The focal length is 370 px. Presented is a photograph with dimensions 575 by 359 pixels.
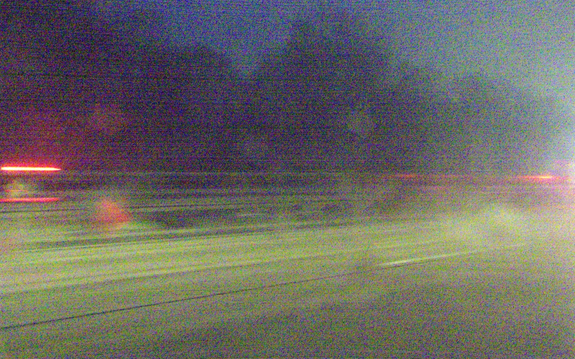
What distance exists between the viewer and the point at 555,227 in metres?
9.08

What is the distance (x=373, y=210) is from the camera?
11837 mm

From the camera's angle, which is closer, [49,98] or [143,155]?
[49,98]

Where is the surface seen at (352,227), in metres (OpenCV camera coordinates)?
(1.59, 1.12, 9.01)

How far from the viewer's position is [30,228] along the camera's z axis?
7.95m

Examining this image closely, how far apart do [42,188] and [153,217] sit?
2.35 meters

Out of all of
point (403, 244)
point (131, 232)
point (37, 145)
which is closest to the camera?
point (403, 244)

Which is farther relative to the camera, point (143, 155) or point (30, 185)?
point (143, 155)

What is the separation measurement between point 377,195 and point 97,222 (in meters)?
8.28

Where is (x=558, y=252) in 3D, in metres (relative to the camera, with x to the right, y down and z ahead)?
(4.86, 1.26, 6.42)

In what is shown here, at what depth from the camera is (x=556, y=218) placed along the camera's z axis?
34.9 feet

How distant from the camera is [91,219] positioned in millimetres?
8736

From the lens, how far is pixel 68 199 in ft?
27.9

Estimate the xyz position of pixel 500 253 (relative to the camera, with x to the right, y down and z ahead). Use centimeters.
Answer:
(376, 126, 640)

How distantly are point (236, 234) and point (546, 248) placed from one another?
6283 mm

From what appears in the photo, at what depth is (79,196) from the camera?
8.64 meters

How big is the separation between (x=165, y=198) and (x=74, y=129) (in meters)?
41.9

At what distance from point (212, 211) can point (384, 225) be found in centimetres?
458

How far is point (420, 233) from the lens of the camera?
27.9 feet

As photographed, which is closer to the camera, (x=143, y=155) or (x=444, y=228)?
(x=444, y=228)

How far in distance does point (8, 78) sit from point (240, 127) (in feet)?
74.9

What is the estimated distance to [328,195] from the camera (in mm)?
11646

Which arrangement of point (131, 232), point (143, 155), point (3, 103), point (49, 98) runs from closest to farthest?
point (131, 232), point (3, 103), point (49, 98), point (143, 155)
